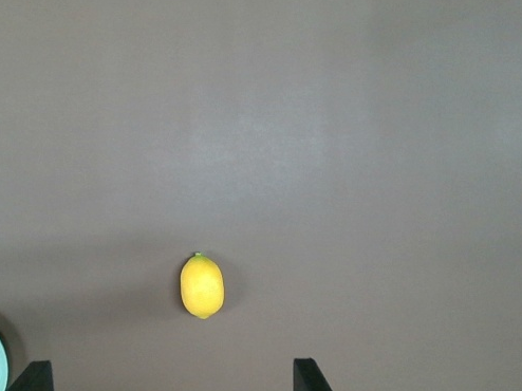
Query: How far do the fingertips need to slide left or right to match up with the lemon?
Result: 1.6 cm to the right
Query: tcp to the lemon along the approach axis, how far
Result: 38.0 cm
